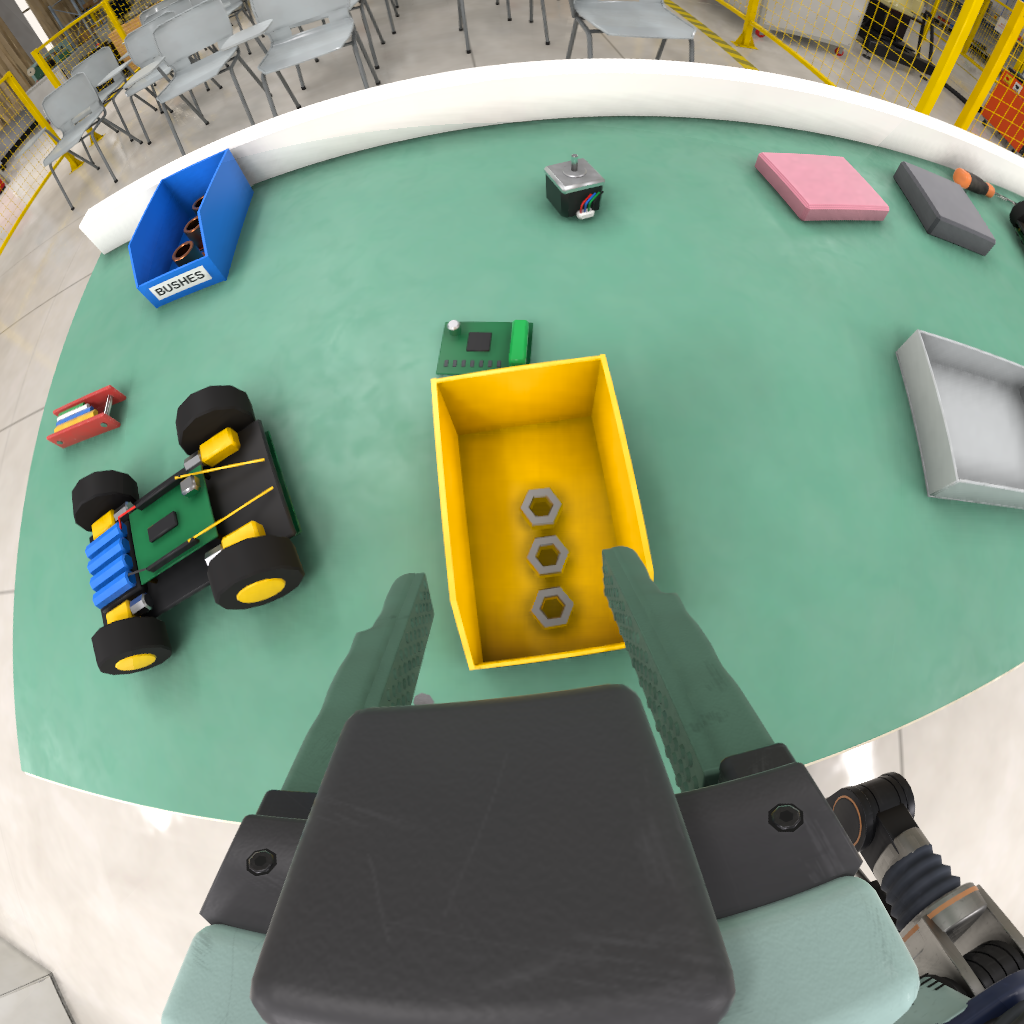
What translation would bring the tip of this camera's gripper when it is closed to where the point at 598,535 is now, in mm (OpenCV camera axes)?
(54, -9, 147)

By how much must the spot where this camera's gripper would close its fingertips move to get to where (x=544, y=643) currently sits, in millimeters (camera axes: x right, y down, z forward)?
(19, 57, 131)

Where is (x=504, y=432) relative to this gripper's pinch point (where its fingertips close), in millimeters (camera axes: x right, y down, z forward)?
(-7, -79, 172)

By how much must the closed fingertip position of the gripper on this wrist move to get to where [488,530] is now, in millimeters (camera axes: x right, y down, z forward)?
(-17, -12, 153)

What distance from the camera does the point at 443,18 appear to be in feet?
7.167

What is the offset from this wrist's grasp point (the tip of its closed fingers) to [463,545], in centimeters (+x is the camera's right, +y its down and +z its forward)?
(-3.0, -0.4, 12.4)

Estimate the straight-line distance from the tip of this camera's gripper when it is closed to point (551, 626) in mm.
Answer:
130

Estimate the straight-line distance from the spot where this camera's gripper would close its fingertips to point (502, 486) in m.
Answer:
0.166

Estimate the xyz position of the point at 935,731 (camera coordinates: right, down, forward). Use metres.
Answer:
(1.150, 0.596, 0.904)

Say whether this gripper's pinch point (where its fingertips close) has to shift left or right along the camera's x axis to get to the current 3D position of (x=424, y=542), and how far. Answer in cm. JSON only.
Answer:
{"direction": "left", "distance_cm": 5.9}

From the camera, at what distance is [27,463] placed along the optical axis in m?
1.368

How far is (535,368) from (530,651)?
0.553 ft

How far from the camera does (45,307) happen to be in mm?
1666

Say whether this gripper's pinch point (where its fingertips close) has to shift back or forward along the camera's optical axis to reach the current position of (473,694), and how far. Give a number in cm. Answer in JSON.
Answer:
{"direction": "forward", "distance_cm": 12.7}

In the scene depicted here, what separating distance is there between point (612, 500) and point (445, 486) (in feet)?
0.360

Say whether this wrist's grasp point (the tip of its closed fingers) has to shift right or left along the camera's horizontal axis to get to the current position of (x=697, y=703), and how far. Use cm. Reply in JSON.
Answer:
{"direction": "right", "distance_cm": 3.3}

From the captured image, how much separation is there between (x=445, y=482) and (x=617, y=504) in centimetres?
10.4

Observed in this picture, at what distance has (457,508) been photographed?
289 mm

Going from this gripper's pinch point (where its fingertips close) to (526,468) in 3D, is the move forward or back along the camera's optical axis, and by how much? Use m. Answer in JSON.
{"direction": "forward", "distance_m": 0.163}

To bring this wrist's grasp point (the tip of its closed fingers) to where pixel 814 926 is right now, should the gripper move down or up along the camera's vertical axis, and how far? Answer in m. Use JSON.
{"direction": "down", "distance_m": 0.018}
